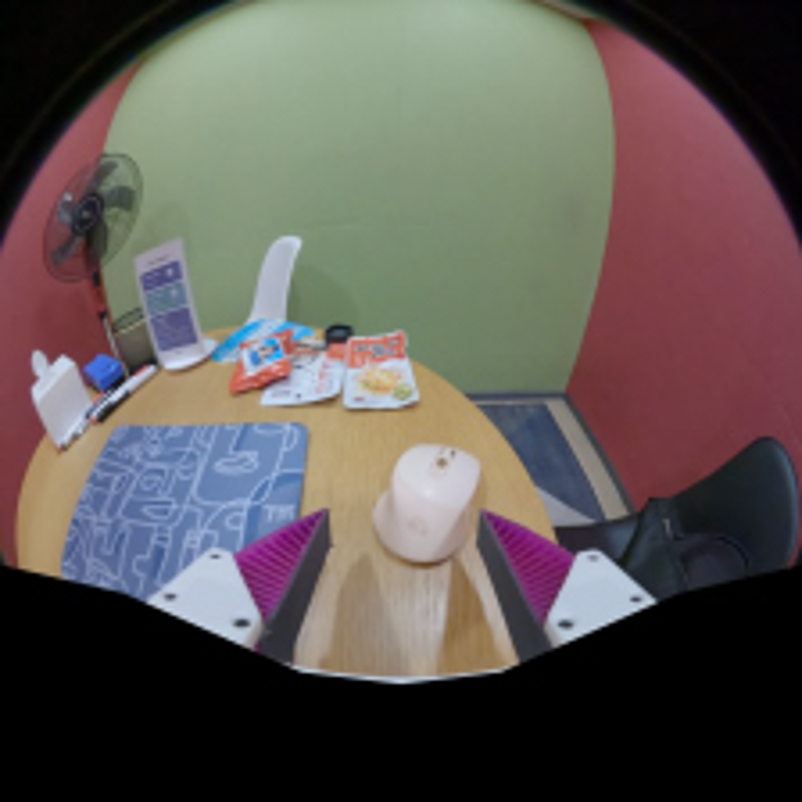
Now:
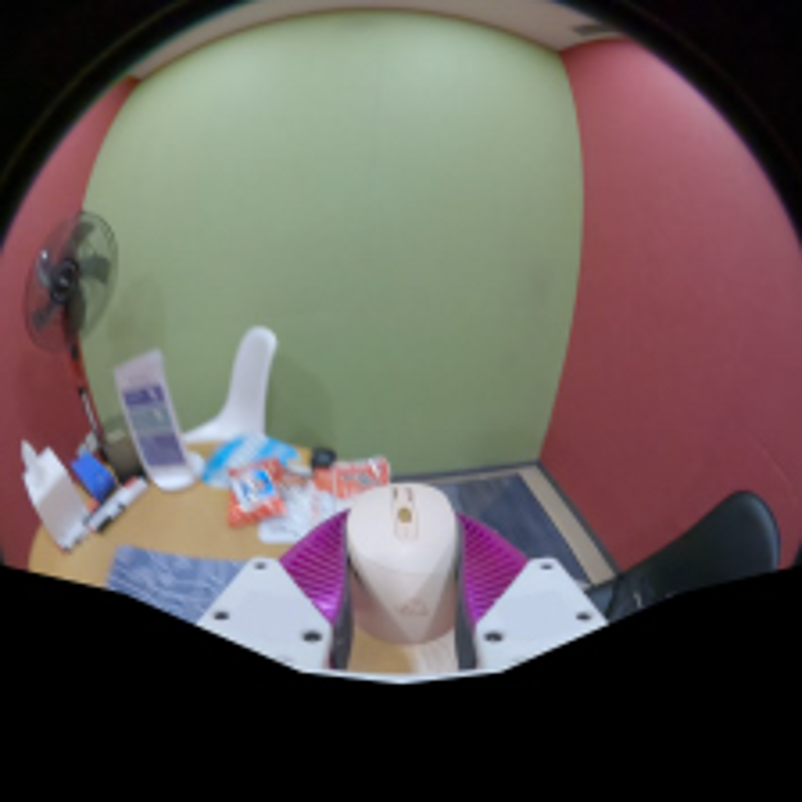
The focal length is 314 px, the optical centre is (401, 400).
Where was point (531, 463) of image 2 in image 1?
[557, 395]
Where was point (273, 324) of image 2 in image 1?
[299, 232]
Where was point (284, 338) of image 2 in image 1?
[309, 243]
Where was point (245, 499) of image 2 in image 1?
[251, 366]
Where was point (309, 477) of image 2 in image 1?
[322, 349]
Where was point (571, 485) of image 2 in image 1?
[596, 420]
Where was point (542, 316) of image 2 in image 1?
[575, 244]
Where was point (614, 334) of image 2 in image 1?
[646, 269]
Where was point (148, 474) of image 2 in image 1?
[159, 360]
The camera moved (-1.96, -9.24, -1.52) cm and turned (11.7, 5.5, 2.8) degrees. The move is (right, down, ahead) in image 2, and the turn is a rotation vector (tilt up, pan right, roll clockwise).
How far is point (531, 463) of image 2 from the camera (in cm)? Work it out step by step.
Match in image 1: (557, 395)
Lens distortion: too large to triangulate
Depth: about 162.9 cm
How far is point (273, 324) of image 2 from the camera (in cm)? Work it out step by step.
Match in image 1: (299, 232)
Lens distortion: too large to triangulate
Depth: about 106.6 cm
